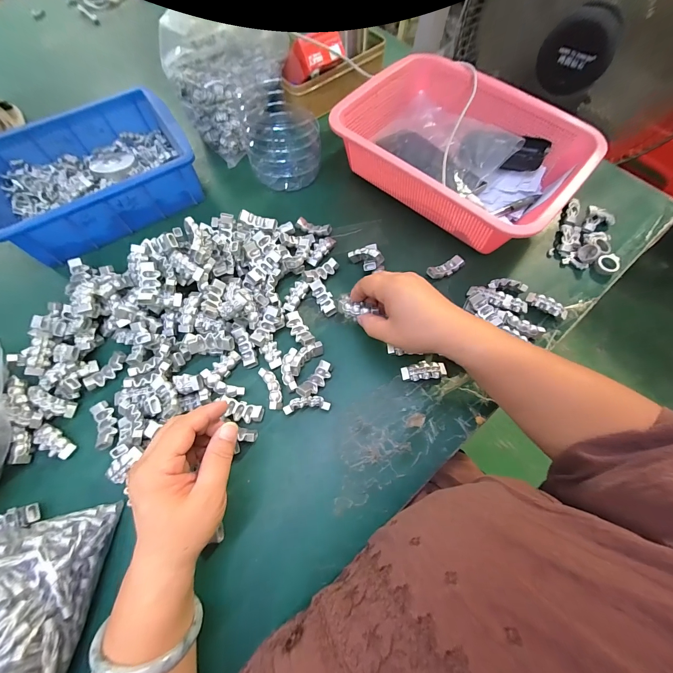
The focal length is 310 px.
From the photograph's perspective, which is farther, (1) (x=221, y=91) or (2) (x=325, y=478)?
(1) (x=221, y=91)

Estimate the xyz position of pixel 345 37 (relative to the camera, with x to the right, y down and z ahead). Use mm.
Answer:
(14, -475, 494)

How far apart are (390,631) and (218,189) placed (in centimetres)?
54.2

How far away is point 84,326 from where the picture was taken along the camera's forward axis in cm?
34.2

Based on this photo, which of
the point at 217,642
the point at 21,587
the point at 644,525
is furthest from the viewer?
the point at 217,642

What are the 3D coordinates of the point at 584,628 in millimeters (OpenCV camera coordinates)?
(106, 124, 132)

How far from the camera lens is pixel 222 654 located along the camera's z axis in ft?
0.828

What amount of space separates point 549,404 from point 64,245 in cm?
55.5

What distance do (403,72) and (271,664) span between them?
64.3cm

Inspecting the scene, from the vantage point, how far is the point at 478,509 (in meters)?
0.209

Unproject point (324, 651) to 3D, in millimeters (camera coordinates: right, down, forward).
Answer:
(-7, 175, 173)

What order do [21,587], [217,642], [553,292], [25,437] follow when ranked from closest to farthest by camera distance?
[21,587], [217,642], [25,437], [553,292]

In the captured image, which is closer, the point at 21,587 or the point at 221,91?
the point at 21,587

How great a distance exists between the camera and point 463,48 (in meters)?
0.582

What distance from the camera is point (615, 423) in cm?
24.6

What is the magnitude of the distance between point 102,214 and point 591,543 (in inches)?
21.44

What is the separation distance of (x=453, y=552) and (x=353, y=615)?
69 mm

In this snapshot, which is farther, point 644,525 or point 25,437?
point 25,437

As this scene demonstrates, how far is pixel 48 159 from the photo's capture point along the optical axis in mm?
435

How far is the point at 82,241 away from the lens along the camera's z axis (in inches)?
15.49

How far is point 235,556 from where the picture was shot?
28.1cm

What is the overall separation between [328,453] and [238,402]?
10.8 centimetres

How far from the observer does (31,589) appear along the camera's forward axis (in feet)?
0.754
